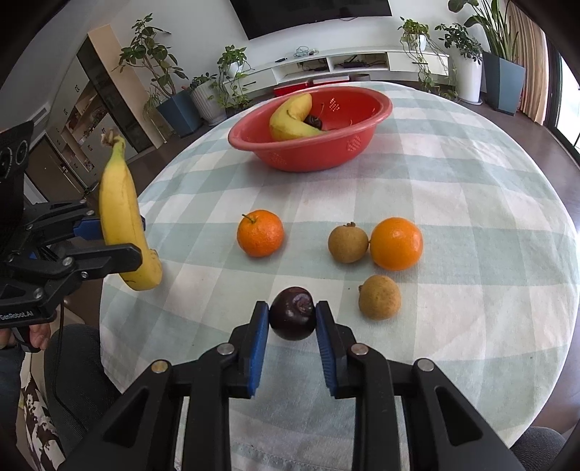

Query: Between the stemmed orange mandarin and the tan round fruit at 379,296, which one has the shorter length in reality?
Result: The tan round fruit
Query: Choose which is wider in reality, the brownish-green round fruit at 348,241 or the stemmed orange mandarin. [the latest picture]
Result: The stemmed orange mandarin
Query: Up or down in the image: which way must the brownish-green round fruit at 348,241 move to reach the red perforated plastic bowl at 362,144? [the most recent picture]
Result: Up
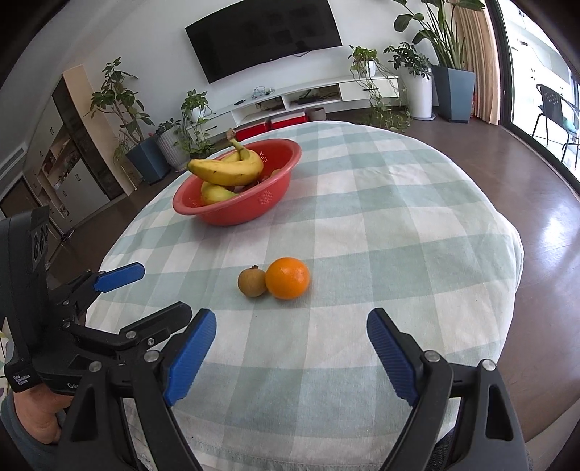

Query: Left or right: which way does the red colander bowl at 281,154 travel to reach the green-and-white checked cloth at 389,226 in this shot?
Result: Right
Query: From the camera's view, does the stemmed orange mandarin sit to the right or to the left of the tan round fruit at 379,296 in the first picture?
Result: Left
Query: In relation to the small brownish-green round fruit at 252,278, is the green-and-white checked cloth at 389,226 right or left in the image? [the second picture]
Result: Right
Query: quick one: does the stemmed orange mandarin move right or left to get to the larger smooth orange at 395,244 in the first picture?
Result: Right
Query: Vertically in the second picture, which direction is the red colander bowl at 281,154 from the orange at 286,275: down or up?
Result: Up
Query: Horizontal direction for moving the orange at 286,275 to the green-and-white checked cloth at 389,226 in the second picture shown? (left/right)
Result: Right
